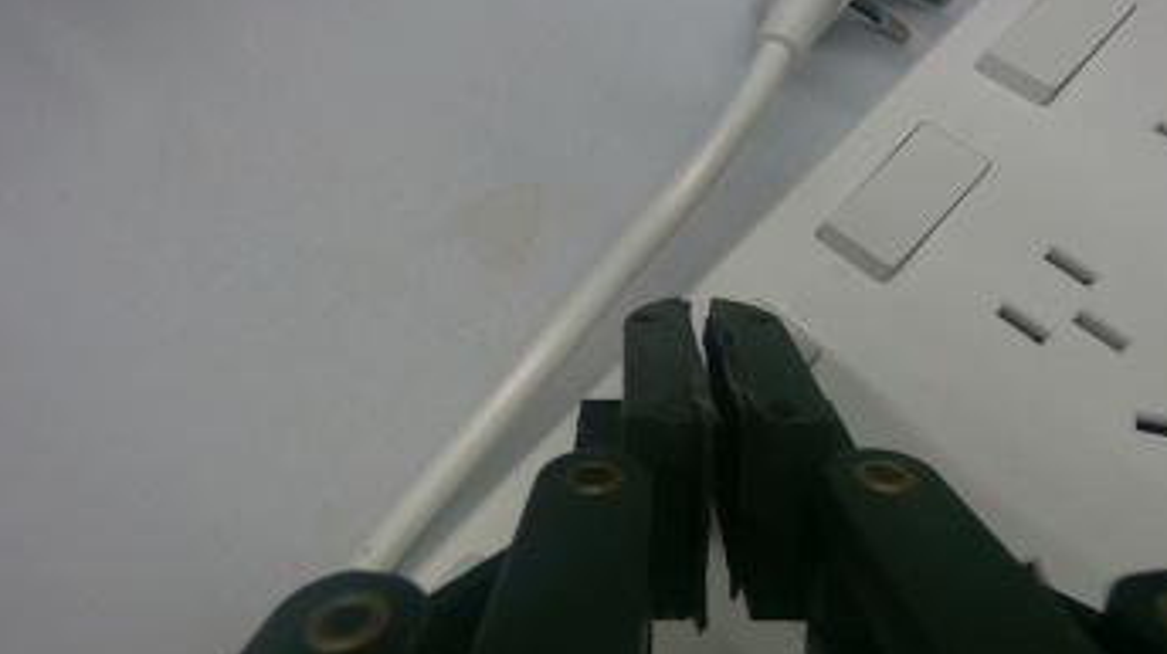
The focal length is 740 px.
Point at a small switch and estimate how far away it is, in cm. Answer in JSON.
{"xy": [1060, 32], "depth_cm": 13.0}
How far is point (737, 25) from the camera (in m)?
0.17
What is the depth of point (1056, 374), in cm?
10.9
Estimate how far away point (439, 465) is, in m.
0.13
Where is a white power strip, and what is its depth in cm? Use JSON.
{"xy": [1080, 333], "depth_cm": 11.1}
